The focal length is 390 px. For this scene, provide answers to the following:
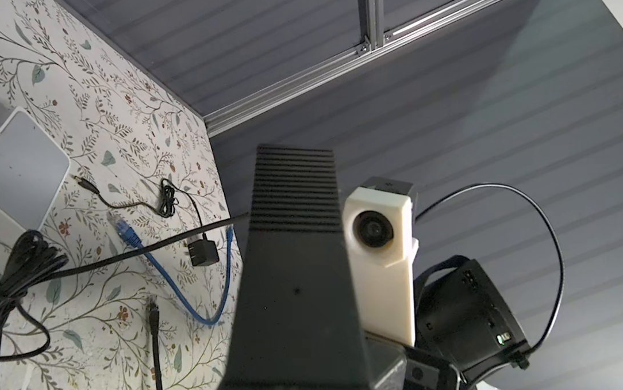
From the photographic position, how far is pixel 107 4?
570 mm

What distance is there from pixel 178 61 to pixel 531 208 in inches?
30.27

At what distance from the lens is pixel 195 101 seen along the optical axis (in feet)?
2.94

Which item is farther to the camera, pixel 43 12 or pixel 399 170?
pixel 399 170

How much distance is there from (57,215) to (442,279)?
14.06 inches

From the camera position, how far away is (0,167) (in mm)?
301

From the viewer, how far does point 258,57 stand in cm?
82.9

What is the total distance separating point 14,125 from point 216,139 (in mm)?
662

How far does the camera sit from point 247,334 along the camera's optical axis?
0.231 ft

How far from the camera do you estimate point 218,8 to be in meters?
0.66

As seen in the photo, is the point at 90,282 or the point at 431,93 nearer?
the point at 90,282

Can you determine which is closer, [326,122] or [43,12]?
[43,12]

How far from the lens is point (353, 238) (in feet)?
0.68

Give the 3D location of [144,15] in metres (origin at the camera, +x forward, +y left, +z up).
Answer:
(0.614, 0.279, 0.280)

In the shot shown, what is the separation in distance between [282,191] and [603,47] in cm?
101.3

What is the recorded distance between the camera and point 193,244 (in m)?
0.61

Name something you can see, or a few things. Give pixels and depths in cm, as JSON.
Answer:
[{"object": "white box", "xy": [18, 176], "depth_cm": 31.6}]

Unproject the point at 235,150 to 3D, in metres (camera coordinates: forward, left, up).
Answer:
(0.969, 0.195, 0.107)
